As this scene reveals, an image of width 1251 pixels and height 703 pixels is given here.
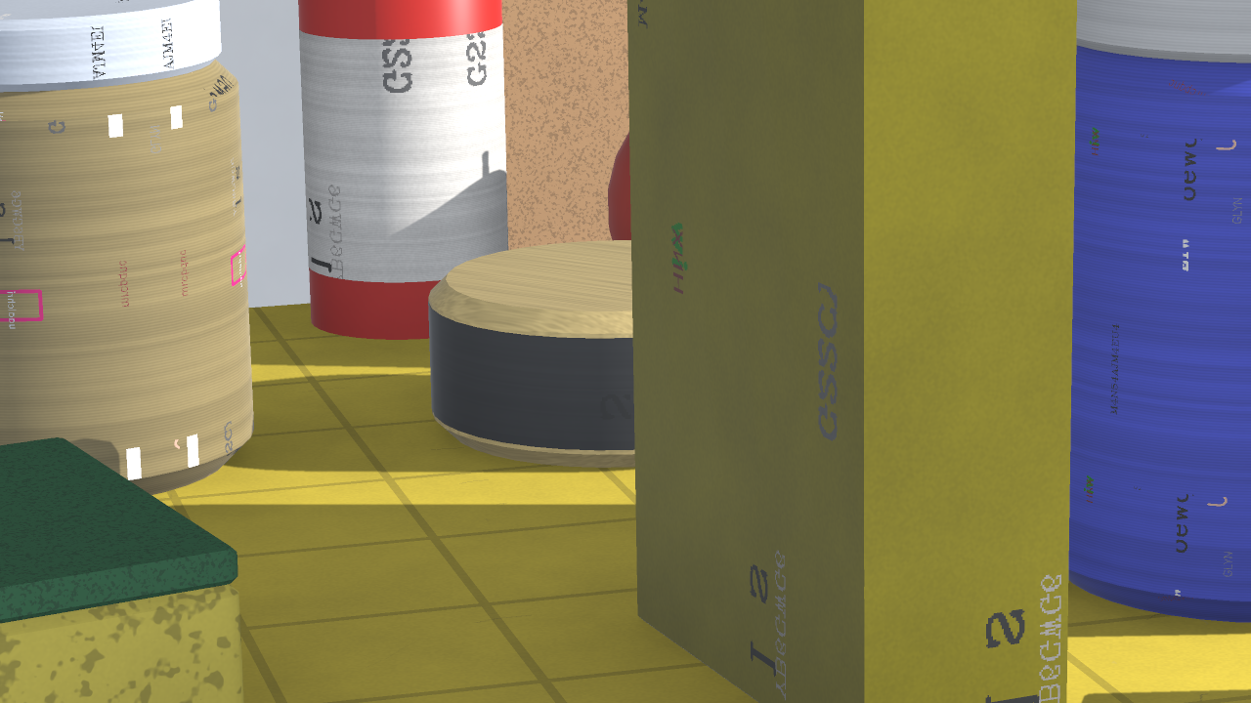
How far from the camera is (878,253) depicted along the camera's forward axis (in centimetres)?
51.3

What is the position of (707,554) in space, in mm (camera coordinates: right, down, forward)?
(14, 36, 582)

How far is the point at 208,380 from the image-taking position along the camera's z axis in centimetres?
70.5

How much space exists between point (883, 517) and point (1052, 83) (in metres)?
0.07

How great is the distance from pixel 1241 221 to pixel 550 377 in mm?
182

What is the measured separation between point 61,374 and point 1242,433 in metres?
0.25

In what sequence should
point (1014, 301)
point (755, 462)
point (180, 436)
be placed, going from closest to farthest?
point (1014, 301), point (755, 462), point (180, 436)

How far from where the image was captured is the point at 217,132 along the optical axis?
700 millimetres

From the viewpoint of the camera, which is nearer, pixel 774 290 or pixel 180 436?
pixel 774 290

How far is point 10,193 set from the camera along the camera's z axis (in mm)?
675

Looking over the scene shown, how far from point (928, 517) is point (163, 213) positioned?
8.80 inches

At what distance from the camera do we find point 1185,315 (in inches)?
23.34

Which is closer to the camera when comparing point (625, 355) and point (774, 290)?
point (774, 290)

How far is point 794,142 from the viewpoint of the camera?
0.53 metres

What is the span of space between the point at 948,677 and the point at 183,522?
0.13m

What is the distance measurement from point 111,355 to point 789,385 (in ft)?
0.65

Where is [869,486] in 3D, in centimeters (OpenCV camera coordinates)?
(3.9, 2.1, 52.2)

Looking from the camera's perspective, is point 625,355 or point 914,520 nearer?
point 914,520

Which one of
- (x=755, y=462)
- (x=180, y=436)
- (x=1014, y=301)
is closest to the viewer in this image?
(x=1014, y=301)

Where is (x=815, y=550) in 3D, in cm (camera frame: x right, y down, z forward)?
(3.1, 3.3, 54.0)

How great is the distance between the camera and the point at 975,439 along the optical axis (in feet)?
1.73

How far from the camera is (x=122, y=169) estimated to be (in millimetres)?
680

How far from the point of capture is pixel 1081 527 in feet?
2.02
